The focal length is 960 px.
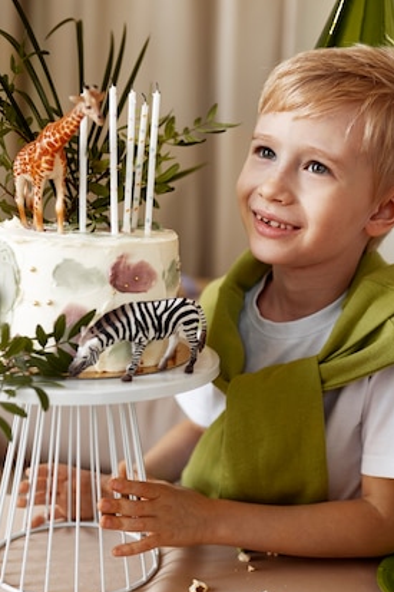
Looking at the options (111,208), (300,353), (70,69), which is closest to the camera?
(111,208)

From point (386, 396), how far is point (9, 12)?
1294 mm

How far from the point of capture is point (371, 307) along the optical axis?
1204 mm

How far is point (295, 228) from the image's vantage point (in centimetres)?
122

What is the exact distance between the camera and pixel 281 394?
1.20m

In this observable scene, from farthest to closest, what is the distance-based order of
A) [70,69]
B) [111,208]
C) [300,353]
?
[70,69], [300,353], [111,208]

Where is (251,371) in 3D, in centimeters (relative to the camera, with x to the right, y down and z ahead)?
(8, 11, 132)

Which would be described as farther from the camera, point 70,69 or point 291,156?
point 70,69

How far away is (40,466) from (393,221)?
59 cm

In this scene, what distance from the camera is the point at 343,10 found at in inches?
56.6

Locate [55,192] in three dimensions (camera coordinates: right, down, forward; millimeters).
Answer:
(-157, -114, 1065)

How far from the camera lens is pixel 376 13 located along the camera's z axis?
4.74 feet

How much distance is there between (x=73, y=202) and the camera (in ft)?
3.65

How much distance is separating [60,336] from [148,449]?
1.06 metres

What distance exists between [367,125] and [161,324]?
1.29 ft

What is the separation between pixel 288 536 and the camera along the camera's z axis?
1.12m

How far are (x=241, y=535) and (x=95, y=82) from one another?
1354mm

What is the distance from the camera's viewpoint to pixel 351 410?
1229mm

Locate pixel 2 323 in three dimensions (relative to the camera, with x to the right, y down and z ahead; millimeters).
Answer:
(-210, 29, 1033)

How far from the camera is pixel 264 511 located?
3.71 ft

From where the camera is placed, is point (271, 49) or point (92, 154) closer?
point (92, 154)

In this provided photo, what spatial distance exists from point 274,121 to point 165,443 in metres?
0.56
